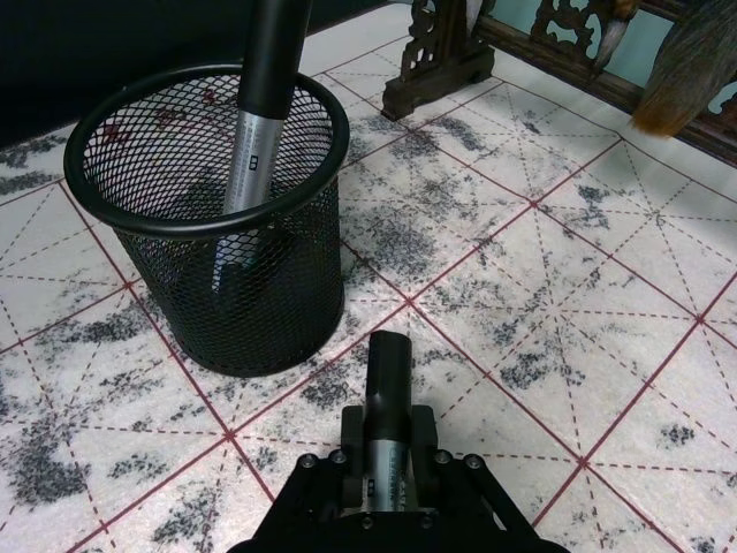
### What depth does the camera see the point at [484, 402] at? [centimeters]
19.1 cm.

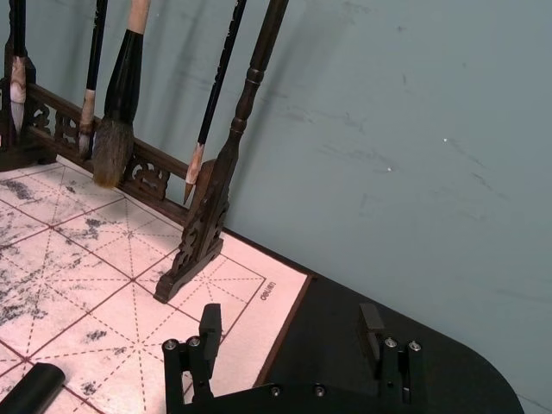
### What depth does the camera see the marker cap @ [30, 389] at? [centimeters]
19.4 cm.

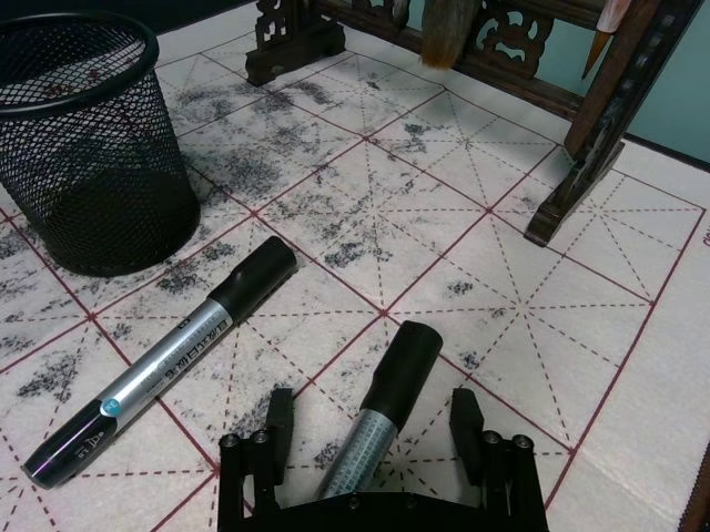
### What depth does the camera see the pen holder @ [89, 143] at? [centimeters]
17.2 cm.

